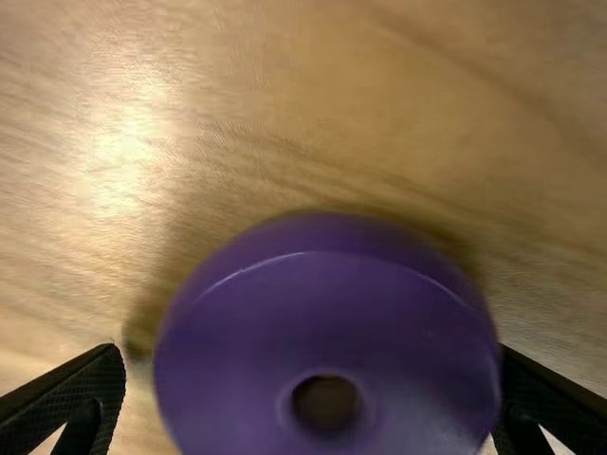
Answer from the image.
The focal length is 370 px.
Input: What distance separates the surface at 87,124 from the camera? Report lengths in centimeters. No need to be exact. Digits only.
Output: 8
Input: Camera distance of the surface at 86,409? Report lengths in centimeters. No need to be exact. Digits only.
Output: 8
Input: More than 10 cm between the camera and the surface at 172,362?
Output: No.
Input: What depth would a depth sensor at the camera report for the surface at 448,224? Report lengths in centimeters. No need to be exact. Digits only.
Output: 8
